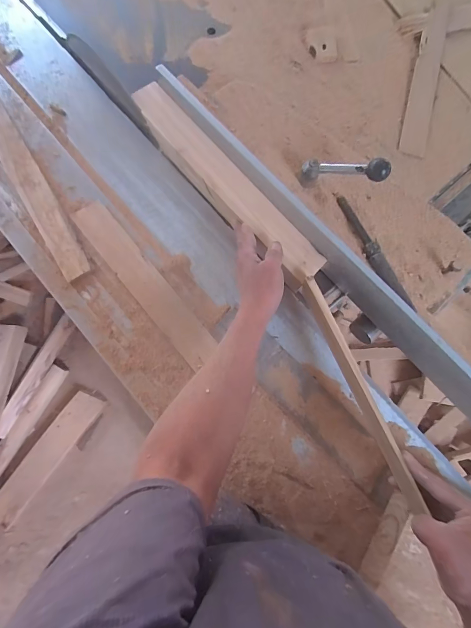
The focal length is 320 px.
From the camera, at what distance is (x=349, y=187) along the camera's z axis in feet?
1.735

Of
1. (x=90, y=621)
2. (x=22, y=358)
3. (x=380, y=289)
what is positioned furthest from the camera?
(x=22, y=358)

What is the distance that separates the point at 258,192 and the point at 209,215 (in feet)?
0.331

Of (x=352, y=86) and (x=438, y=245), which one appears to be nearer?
(x=438, y=245)

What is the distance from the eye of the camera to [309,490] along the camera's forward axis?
0.490 metres

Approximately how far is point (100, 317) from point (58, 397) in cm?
101.3

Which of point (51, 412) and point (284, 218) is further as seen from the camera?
point (51, 412)

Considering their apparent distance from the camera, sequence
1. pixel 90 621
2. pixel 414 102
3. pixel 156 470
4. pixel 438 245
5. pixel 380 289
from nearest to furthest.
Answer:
pixel 90 621 → pixel 156 470 → pixel 380 289 → pixel 438 245 → pixel 414 102

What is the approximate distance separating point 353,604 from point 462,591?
12.3cm

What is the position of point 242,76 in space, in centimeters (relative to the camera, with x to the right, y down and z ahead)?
(1.5, -47.4, 63.7)

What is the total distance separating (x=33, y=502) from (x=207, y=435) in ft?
4.395

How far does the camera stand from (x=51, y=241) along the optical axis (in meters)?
0.546

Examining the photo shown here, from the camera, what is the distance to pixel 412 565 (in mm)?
423

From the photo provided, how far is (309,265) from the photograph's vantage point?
1.665 feet

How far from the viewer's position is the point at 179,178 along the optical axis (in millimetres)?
587

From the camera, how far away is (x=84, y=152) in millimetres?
591

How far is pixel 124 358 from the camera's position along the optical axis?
51.9 cm

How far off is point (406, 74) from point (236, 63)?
13.53 inches

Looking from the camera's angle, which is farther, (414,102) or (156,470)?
(414,102)

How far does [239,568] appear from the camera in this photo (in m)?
0.246

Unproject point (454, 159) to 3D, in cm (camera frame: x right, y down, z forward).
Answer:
(41.3, -29.2, 60.0)

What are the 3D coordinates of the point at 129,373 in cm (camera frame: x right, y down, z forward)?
(-16.8, 9.4, 51.4)

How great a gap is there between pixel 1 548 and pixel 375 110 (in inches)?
73.27
